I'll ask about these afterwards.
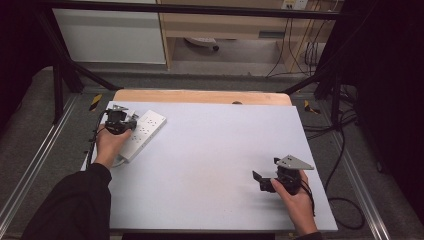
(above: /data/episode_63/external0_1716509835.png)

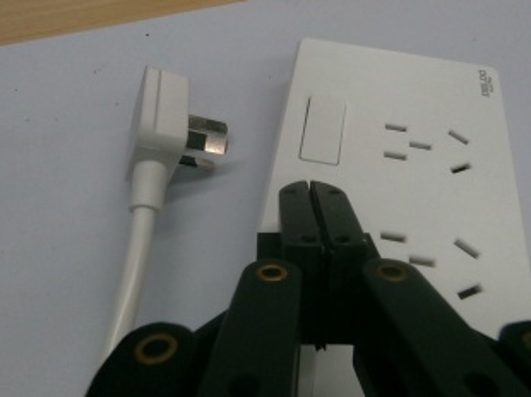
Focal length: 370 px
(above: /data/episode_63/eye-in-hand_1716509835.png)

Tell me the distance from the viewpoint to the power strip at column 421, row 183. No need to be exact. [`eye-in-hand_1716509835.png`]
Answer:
13cm
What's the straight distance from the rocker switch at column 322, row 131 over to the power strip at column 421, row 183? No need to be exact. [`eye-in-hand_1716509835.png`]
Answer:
4cm
